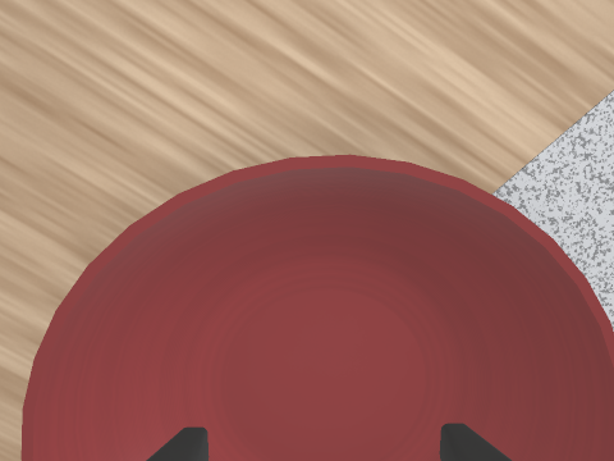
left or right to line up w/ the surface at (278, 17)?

Left

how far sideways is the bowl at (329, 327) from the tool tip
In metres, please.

0.003 m right

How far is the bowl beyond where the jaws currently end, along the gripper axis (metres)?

Roughly 0.050 m

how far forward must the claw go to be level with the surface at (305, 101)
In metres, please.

Roughly 0.057 m

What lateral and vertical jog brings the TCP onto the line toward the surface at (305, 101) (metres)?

0.005 m left, 0.086 m up

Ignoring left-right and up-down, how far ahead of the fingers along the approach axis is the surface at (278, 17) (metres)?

Roughly 0.058 m

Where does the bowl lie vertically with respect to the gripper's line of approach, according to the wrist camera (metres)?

0.010 m up

